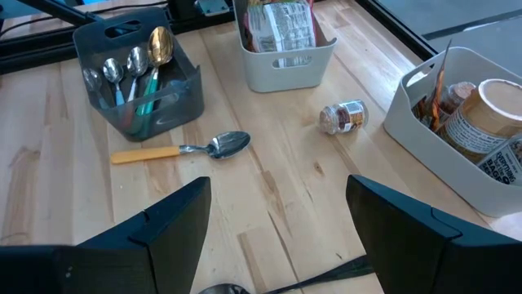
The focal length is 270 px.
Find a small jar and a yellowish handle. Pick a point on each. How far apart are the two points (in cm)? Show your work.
Small jar: pixel (343, 117), depth ≈ 35.3 cm
Yellowish handle: pixel (140, 154), depth ≈ 35.7 cm
Gap in the image plane ≈ 27.7 cm
Depth gap = 35.7 − 35.3 = 0.4 cm
Distance = √(gap in the image plane² + depth gap²) = √(27.7² + 0.4²) = 27.7 cm
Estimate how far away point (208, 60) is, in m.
0.47
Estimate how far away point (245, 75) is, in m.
0.42
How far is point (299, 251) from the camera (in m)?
0.29
